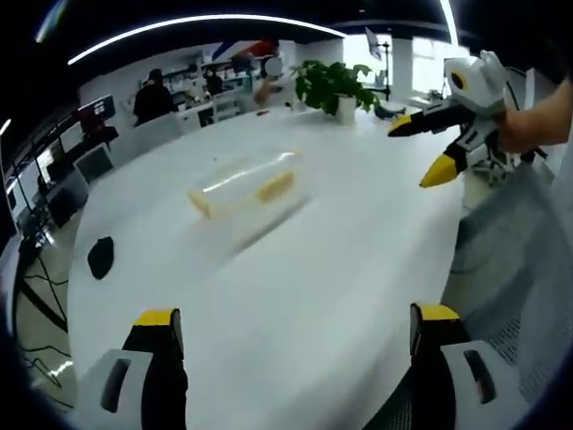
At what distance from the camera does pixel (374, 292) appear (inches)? 7.5
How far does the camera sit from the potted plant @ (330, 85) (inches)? 25.2
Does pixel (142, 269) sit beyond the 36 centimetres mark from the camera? no
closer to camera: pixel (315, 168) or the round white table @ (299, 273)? round white table @ (299, 273)
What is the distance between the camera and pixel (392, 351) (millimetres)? 136
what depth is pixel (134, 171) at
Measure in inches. 23.5
